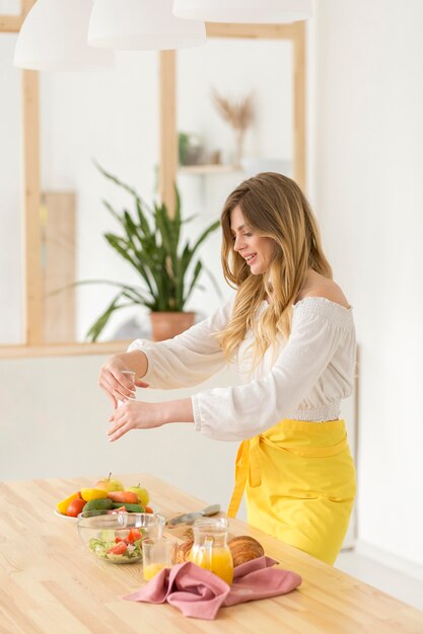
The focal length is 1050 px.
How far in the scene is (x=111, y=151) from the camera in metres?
4.79

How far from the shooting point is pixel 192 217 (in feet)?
16.0

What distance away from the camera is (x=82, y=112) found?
186 inches

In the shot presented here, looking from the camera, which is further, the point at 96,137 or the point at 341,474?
the point at 96,137

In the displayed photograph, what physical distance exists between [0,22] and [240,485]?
8.97ft

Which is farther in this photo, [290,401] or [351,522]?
[351,522]

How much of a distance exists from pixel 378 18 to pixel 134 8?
2669mm

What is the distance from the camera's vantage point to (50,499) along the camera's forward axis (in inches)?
106

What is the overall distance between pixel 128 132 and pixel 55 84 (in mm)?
398

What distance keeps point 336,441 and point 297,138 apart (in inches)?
112

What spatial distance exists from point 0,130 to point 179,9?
276cm

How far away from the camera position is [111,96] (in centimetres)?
478

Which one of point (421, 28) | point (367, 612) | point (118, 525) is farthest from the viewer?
point (421, 28)

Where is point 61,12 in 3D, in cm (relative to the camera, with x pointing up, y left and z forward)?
(71, 35, 244)

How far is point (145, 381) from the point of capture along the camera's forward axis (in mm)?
2826

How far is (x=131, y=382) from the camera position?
8.42 feet

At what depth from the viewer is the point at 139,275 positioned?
16.0ft

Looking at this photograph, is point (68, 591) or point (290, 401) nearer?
point (68, 591)

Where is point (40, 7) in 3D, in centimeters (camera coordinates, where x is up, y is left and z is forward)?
(72, 40, 246)

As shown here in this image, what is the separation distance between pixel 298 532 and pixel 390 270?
2316 mm

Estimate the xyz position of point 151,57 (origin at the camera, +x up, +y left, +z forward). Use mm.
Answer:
(1204, 277, 4871)

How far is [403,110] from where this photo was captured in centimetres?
446

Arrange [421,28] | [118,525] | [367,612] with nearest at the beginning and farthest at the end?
[367,612], [118,525], [421,28]
